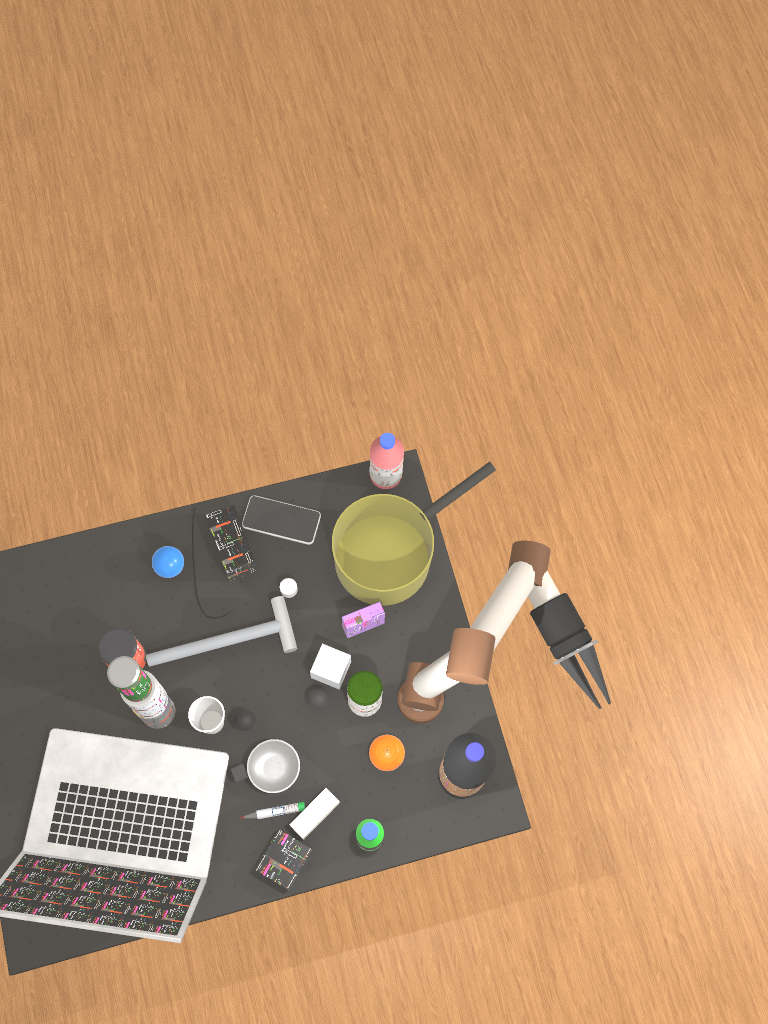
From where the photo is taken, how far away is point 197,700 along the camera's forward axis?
88.35 inches

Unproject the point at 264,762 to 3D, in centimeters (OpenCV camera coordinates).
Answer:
(-22.9, 48.0, 228.6)

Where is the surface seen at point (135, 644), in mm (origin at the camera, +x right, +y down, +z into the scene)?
(-469, 250, 2253)

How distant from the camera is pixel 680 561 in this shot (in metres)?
3.306

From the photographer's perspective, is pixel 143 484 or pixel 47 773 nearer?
pixel 47 773

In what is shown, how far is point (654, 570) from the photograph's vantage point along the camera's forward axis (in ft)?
10.813

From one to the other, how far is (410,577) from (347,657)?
225 mm

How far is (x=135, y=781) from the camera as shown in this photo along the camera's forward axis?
226.2 centimetres

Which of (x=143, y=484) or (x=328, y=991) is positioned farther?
(x=143, y=484)

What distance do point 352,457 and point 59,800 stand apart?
56.77 inches

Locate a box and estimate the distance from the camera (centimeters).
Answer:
(363, 619), 230.8 centimeters

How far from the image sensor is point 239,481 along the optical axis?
3366 millimetres

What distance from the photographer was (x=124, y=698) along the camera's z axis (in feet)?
6.835

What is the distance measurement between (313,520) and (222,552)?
0.681ft

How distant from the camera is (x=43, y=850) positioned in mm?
2217

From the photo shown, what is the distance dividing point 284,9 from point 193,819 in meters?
2.800

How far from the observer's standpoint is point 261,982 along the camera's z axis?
9.592ft

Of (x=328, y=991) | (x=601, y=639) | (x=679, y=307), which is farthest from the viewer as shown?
(x=679, y=307)
